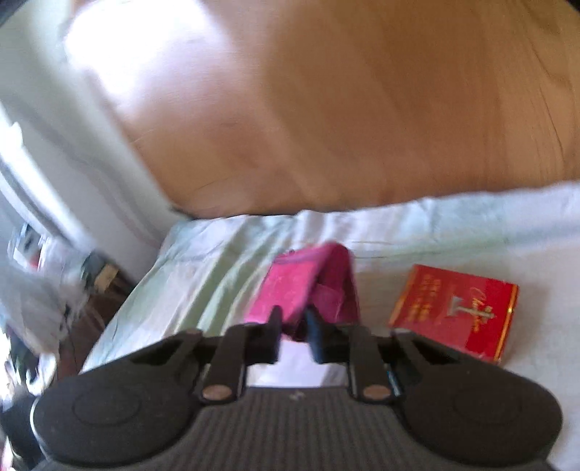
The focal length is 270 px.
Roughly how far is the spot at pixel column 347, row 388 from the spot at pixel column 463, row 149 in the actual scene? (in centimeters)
A string stretched from the spot at pixel column 347, row 388 to the spot at pixel column 463, row 149 would measure 25.9cm.
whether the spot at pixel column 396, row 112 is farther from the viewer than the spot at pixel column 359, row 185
no
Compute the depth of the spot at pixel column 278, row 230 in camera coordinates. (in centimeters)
The depth at the spot at pixel column 278, row 230 is 36.9cm.
